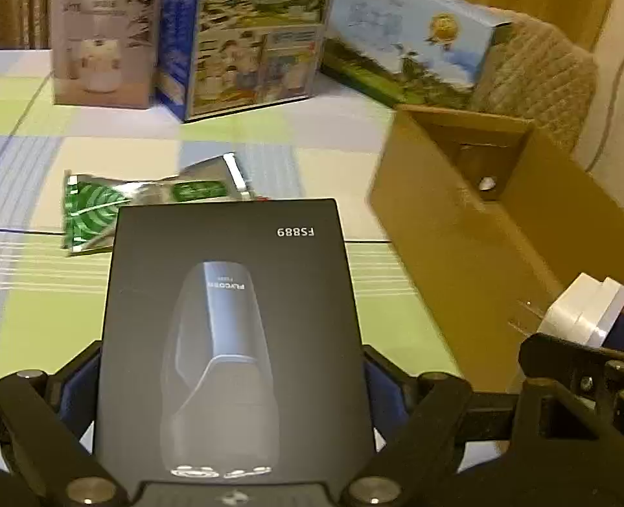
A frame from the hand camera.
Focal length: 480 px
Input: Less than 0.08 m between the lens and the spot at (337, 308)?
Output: No.
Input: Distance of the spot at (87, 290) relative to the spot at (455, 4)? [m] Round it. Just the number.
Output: 0.64
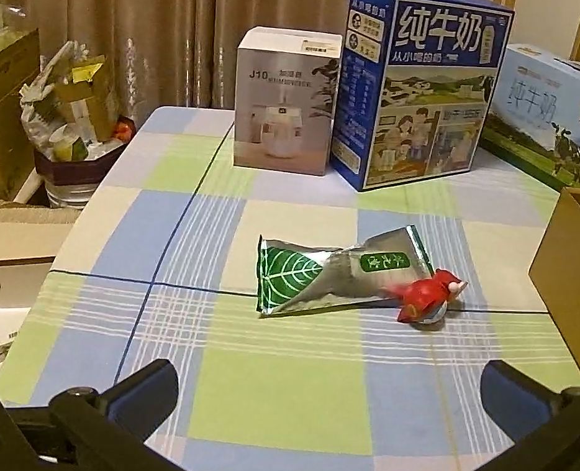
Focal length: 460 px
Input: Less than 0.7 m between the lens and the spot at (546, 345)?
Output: Yes.
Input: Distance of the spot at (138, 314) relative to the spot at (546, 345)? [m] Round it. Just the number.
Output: 0.42
